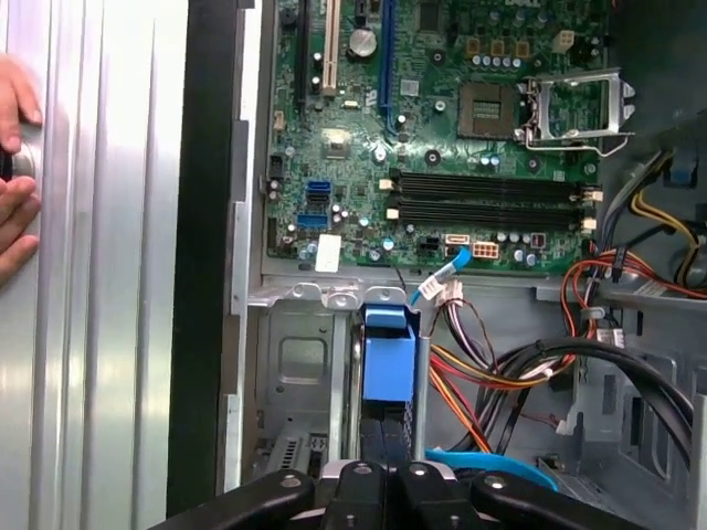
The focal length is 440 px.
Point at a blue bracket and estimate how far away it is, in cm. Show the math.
Position in the image: (391, 341)
Opposite edges: (389, 401), (390, 306)
Size in pixels = √((390 − 389)² + (401 − 306)²) = 95 px
Actual size ≈ 4.0 cm
Distance from the camera = focal length × actual size ÷ size in pixels = 440 × 4.0 ÷ 95 = 18.5 cm
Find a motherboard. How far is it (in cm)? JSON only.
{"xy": [440, 126], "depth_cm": 32.2}
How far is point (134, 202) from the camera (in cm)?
33.9
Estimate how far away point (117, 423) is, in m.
0.341
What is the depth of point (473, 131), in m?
0.320
